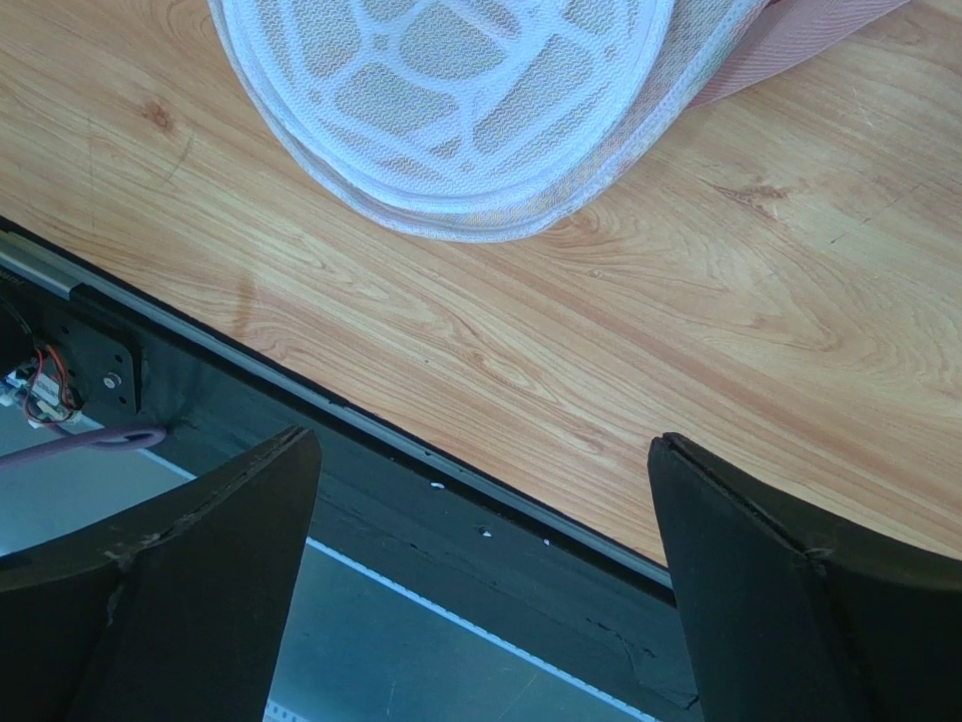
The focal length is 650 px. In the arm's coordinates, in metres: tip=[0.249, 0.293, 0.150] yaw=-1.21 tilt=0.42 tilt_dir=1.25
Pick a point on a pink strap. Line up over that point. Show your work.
Pink strap: at (796, 31)
Going straight down, the gripper lands at: (597, 212)
Gap right in the image ≈ 0.056 m
Gap up in the image ≈ 0.067 m
Image right, in the arm's axes = (cos(yaw), sin(yaw)) = (cos(-1.21), sin(-1.21)) = (0.353, -0.936)
Image up, in the arm's axes = (-sin(yaw), cos(yaw)) = (0.936, 0.353)
Move = gap right × image right + gap up × image up = 0.056 × (0.353, -0.936) + 0.067 × (0.936, 0.353) = (0.082, -0.029) m
New position = tip + move = (0.249, 0.293) + (0.082, -0.029) = (0.331, 0.264) m
Distance to move = √(0.082² + (-0.029)²) = 0.087 m
Already lined up (within 0.02 m)? 0.087 ≥ 0.02, so no
